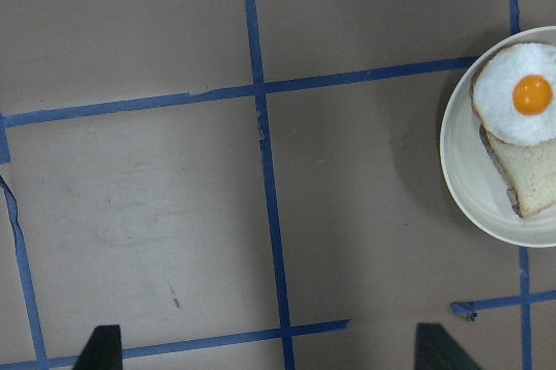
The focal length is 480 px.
<question>Tell me the sideways offset of the fried egg at x=516, y=85 relative to the end effector. Use inches. A rough figure will do.</question>
<answer>9 inches right</answer>
<question>how far till the fingertips are even with the fried egg at x=516, y=85
Use inches. A rough figure will do.</question>
<answer>11 inches</answer>
<question>My camera shows the fried egg at x=516, y=85; should I move up or down in this frame to point straight at it?</question>
<answer>up</answer>
